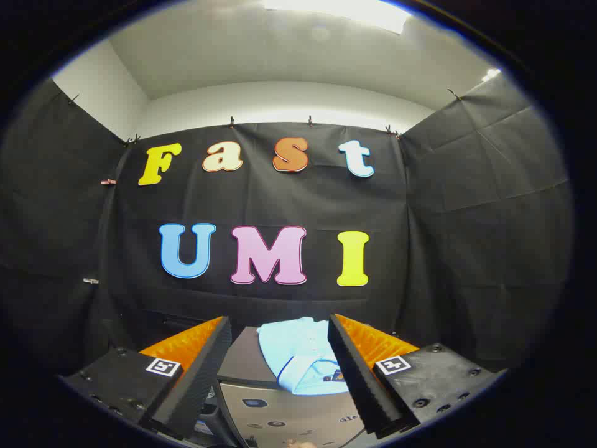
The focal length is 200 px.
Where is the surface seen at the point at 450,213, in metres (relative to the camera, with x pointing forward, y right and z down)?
(0.812, 0.765, -0.069)

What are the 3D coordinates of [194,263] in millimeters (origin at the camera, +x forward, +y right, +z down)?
(874, -496, 216)

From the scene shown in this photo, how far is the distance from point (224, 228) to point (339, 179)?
2.184 ft

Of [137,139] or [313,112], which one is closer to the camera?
[137,139]

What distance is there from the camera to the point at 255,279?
879mm

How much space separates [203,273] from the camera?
2.834 feet

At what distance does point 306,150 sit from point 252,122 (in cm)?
46.6

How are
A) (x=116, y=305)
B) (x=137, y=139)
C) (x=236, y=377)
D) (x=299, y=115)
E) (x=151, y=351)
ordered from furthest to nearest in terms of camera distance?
1. (x=299, y=115)
2. (x=137, y=139)
3. (x=116, y=305)
4. (x=236, y=377)
5. (x=151, y=351)

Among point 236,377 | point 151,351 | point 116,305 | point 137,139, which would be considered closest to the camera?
point 151,351

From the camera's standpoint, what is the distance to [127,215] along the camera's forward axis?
0.909 meters

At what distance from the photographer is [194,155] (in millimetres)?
1051

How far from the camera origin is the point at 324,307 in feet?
2.821

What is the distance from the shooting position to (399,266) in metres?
0.945

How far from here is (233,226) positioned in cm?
94.4

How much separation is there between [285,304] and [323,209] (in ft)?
1.804

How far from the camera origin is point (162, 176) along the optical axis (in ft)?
3.274

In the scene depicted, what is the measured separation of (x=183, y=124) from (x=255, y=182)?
4.990 ft

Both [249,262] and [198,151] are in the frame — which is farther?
[198,151]

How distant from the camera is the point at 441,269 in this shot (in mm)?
778

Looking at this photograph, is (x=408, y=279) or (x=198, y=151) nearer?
(x=408, y=279)

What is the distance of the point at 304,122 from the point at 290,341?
1.340 m

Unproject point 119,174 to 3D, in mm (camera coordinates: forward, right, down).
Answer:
(982, -1247, -428)

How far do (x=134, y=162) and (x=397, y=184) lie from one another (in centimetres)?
172.9
